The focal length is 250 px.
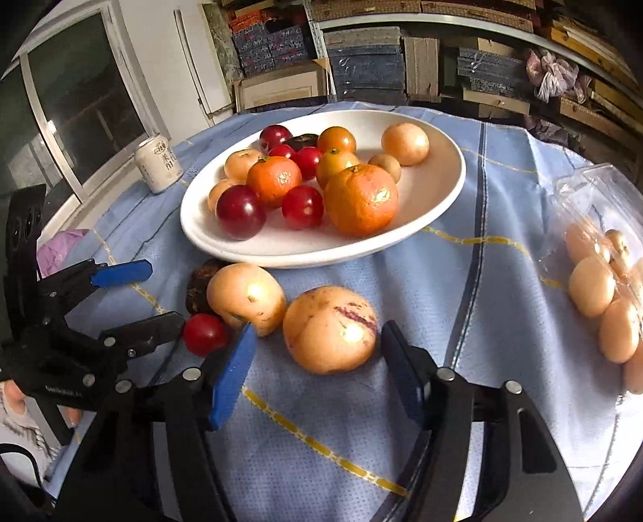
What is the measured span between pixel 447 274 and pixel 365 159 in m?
0.15

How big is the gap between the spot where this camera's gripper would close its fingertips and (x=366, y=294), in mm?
36

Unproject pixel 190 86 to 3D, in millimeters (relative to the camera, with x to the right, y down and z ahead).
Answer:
(-757, -1058, 1040)

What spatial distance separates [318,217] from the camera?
0.545 ft

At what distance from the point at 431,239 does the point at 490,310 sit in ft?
0.21

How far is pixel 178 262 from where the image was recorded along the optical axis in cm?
20.4

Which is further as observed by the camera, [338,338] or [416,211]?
[416,211]

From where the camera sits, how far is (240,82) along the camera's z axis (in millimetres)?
1206

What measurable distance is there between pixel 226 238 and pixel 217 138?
0.39 meters

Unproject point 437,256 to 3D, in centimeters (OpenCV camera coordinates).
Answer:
(7.9, -0.5, 15.0)

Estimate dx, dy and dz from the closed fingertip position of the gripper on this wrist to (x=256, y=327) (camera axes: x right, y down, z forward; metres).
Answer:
(-0.033, -0.004, -0.006)

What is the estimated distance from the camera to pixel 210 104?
1208 millimetres

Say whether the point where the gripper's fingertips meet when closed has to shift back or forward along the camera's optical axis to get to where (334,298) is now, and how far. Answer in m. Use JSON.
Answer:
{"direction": "back", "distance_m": 0.021}

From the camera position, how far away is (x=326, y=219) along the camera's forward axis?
0.18 m

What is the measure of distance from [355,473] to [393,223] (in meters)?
0.14

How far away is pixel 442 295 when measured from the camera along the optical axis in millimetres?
132

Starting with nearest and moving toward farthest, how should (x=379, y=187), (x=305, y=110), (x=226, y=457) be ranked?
(x=226, y=457) → (x=379, y=187) → (x=305, y=110)

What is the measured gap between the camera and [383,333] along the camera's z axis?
0.366ft

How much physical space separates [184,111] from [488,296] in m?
1.61

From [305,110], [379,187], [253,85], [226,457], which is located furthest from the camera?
[253,85]

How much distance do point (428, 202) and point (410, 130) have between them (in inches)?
3.46

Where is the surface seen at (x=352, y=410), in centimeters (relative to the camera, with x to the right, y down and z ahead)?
(1.7, 7.1, 10.4)

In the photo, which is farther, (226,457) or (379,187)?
(379,187)

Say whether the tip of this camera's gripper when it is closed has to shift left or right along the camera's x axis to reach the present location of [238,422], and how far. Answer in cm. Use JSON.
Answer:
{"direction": "left", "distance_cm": 4.4}

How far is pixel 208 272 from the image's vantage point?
0.15 m

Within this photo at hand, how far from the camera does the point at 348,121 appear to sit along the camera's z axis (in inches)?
10.76

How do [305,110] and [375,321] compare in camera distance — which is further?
[305,110]
